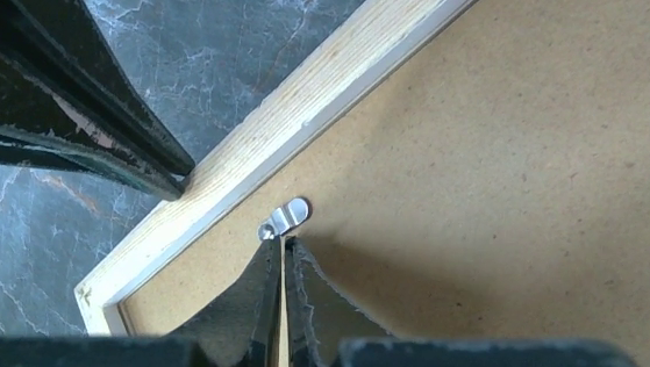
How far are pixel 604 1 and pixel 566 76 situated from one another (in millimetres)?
16

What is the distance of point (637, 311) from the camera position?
4.21 inches

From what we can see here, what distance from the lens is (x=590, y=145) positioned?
111mm

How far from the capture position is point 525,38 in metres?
0.118

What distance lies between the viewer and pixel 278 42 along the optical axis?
169mm

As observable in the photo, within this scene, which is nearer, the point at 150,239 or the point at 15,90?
the point at 15,90

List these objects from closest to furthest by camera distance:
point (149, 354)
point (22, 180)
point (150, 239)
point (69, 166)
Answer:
point (149, 354)
point (69, 166)
point (150, 239)
point (22, 180)

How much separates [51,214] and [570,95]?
0.242m

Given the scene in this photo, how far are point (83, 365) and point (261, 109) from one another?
0.121 m

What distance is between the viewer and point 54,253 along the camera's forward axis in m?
0.251

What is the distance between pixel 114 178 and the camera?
158mm

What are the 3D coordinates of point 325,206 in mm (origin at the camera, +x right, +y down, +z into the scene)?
(0, 7, 148)

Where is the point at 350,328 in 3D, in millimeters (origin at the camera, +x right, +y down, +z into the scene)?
(4, 23, 81)

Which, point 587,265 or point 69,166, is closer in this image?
point 587,265

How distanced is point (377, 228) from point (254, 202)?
4.5cm

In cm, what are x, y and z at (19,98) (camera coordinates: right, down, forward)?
(-6.7, -1.9, 10.5)

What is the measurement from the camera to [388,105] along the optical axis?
0.137m

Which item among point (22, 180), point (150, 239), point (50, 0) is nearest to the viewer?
point (50, 0)

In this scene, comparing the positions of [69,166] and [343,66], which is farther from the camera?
[69,166]

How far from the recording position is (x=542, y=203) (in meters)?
0.116

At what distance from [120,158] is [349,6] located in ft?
0.268

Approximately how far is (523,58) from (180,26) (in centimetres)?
13.2

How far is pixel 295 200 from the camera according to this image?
15.2cm
